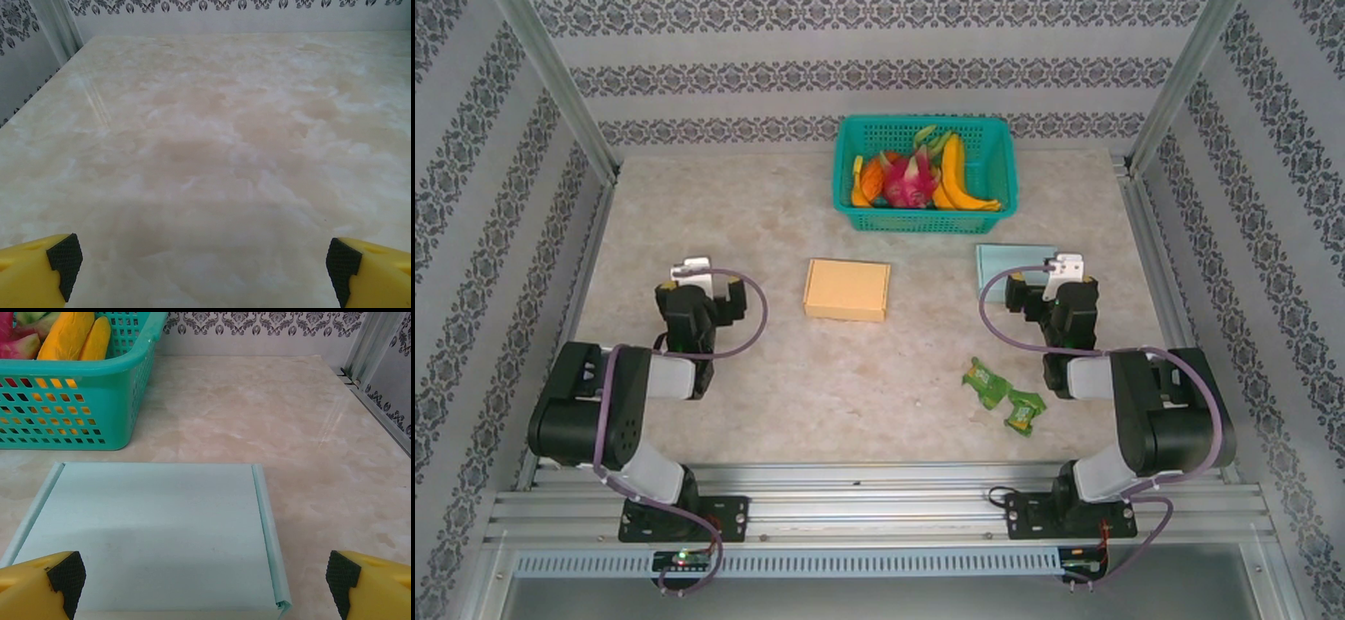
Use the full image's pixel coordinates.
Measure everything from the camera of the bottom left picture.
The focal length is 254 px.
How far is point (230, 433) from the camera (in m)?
0.282
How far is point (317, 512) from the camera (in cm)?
21.3
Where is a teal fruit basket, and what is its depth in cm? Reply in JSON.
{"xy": [77, 402], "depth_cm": 19.5}
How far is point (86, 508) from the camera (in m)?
0.159
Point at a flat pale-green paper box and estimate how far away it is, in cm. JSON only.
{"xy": [154, 530], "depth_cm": 14.9}
